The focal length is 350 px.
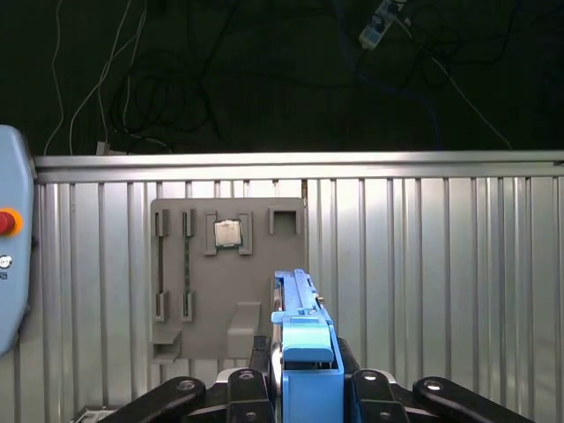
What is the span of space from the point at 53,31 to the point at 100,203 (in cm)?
123.7

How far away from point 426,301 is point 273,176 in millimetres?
277

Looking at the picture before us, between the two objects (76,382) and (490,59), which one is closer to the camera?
(76,382)

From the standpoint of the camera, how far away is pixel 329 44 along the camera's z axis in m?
1.31

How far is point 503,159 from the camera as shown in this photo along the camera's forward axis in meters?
0.49

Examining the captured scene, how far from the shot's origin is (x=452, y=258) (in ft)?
1.60

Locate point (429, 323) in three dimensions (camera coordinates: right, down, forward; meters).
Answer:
(0.208, 0.152, 0.488)

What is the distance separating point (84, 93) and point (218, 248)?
1.18 metres

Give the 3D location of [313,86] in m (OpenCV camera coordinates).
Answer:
(0.118, -0.489, 1.313)

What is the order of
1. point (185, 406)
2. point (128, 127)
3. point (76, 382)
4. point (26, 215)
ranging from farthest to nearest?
point (128, 127)
point (76, 382)
point (26, 215)
point (185, 406)

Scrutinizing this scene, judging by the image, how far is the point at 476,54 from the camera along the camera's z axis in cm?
133.2

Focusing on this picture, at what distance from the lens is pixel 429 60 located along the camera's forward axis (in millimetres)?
1325

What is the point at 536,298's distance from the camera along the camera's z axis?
49.3 centimetres

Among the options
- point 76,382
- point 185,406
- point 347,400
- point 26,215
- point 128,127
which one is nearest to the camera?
point 185,406

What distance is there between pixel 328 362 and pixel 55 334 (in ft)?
1.62

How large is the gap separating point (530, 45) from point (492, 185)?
1.25m

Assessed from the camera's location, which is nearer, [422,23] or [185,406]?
[185,406]

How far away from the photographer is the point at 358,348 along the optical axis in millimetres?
485

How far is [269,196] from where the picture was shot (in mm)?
477

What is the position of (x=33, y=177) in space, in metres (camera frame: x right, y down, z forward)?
(-0.324, -0.050, 0.450)

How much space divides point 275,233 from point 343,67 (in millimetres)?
1053

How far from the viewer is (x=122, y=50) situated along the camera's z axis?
4.280ft

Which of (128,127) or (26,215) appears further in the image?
(128,127)
